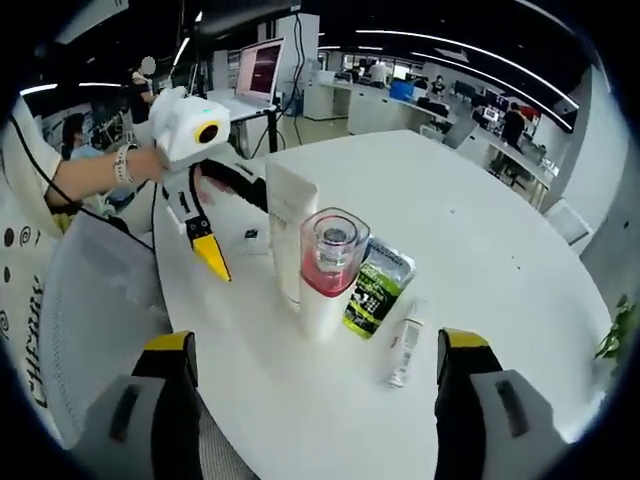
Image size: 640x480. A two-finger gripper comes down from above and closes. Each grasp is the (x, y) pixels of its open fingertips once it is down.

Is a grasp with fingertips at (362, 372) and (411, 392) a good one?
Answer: No

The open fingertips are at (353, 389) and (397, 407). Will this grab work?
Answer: No

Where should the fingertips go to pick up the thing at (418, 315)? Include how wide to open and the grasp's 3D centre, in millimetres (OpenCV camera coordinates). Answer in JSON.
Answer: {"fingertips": [[385, 335], [421, 349]], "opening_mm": 52, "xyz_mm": [109, 128, 227]}

